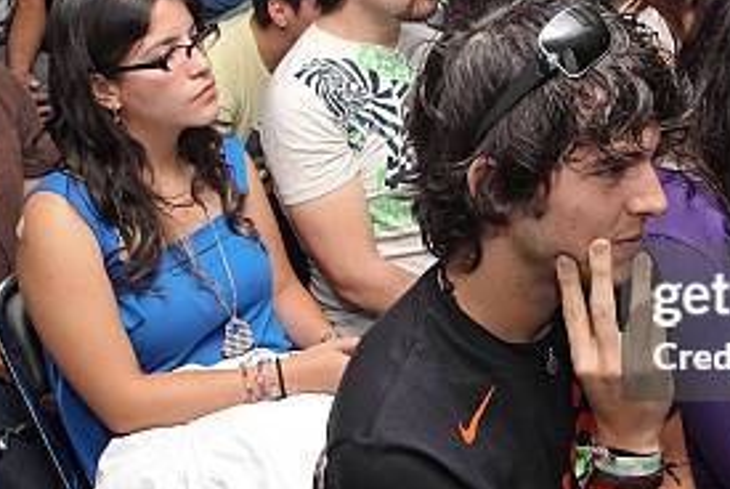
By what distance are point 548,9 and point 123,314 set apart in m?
0.83

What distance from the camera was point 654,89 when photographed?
1185 mm

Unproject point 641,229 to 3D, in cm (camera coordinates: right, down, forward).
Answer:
(26, -1, 118)

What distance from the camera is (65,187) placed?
1.77 metres

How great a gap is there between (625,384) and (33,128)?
1.61 metres

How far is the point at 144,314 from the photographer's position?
5.89 feet

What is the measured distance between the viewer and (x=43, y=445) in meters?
1.94

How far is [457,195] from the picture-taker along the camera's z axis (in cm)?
118

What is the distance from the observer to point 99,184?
1.79 m

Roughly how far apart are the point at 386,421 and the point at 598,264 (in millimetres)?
229

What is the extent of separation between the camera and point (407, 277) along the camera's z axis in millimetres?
2117

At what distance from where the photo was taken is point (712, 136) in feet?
5.29

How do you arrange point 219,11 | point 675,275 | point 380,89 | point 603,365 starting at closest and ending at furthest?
1. point 603,365
2. point 675,275
3. point 380,89
4. point 219,11

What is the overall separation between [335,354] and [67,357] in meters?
0.36

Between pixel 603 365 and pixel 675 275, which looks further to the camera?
pixel 675 275

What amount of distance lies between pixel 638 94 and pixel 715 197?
41cm

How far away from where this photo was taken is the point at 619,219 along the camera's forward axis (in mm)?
1158

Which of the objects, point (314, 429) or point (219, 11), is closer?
point (314, 429)

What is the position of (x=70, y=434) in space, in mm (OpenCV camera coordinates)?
(-399, 256, 1807)

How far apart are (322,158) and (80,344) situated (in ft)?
1.90

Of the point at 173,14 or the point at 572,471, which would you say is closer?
the point at 572,471

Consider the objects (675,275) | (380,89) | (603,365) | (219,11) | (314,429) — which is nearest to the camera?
(603,365)

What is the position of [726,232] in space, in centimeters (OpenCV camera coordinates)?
(42, -1, 146)
